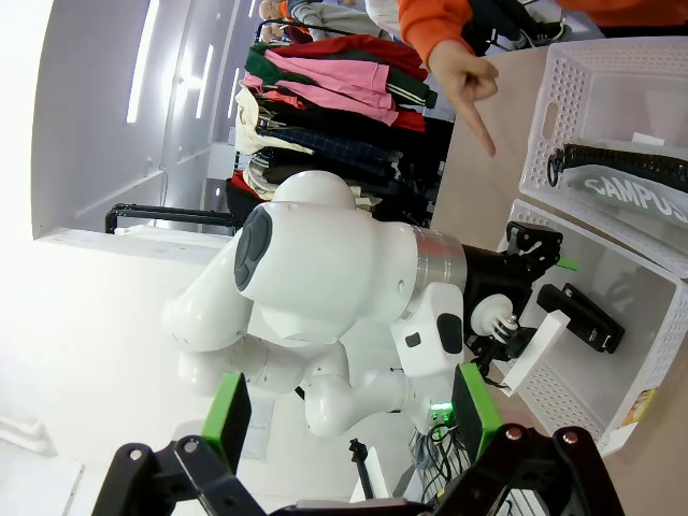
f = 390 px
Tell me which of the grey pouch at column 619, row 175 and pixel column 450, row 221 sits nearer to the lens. The grey pouch at column 619, row 175
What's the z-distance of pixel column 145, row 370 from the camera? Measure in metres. 1.884 metres
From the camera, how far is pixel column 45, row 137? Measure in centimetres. 169.1 centimetres
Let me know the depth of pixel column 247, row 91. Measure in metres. 1.703 metres
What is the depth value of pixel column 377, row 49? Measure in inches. 63.0 inches
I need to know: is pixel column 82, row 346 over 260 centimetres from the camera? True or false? False
